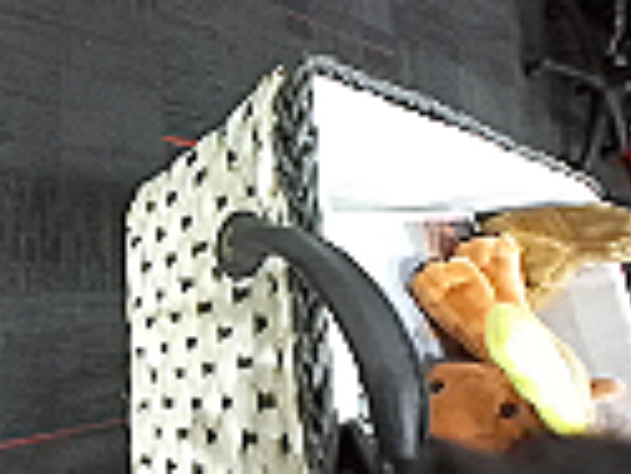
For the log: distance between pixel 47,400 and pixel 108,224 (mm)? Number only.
261
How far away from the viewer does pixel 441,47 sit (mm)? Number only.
1345
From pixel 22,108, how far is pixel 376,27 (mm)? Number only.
858
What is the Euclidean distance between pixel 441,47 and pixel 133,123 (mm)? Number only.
976
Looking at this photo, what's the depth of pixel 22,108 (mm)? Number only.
617
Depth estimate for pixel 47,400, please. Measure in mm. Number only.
583
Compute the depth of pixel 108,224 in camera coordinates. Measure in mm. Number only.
670
